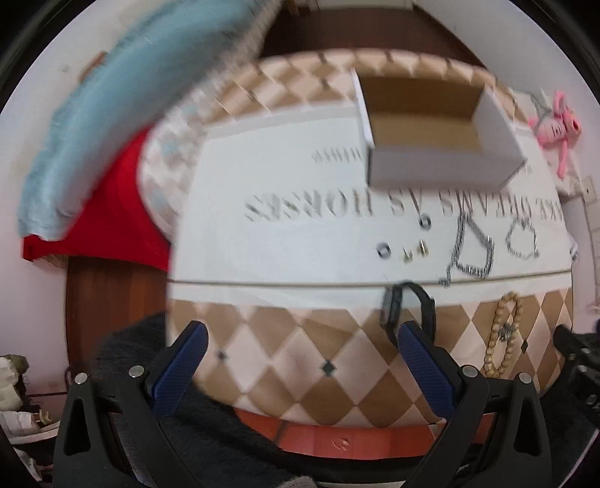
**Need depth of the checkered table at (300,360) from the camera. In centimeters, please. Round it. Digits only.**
22

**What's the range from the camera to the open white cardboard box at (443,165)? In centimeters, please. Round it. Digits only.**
17

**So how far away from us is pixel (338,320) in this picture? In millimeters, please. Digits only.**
219

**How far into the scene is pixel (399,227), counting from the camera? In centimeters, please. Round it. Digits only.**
22

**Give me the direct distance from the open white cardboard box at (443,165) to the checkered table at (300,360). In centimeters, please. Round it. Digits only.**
24

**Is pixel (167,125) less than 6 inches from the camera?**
no

